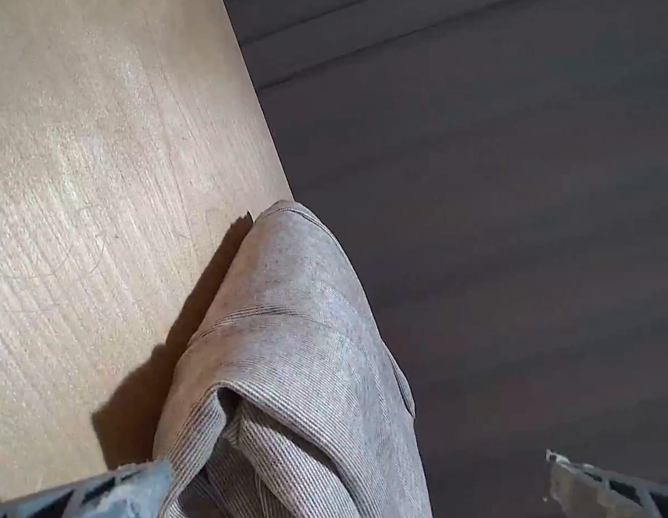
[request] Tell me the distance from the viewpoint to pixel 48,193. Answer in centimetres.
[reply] 19.7
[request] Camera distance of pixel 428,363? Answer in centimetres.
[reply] 107.4
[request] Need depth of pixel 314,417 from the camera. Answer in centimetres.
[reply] 17.9
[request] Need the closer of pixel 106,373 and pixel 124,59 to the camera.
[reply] pixel 106,373
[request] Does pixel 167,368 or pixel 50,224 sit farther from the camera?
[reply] pixel 167,368
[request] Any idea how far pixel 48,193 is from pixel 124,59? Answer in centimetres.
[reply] 11.3
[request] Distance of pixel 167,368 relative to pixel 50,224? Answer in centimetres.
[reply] 7.8
